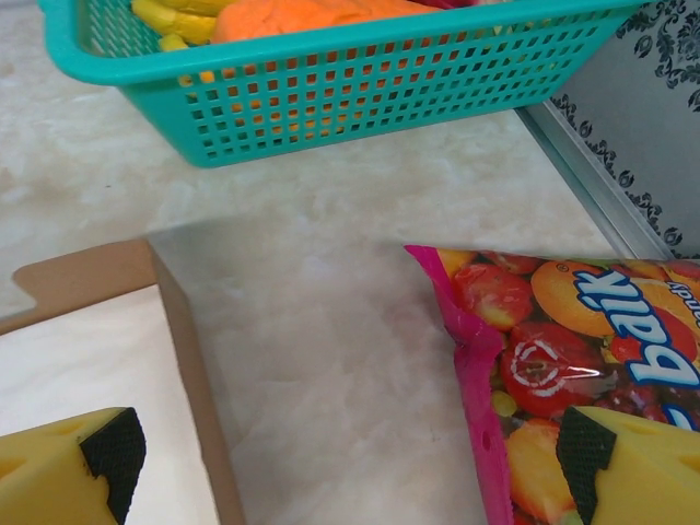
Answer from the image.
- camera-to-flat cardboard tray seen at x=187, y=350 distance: 20.1 centimeters
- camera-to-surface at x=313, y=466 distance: 20.5 centimeters
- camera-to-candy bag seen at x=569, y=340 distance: 18.7 centimeters
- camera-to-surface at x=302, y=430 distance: 21.3 centimeters
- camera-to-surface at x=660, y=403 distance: 16.9 centimeters
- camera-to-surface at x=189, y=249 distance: 26.1 centimeters
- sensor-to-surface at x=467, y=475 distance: 20.6 centimeters
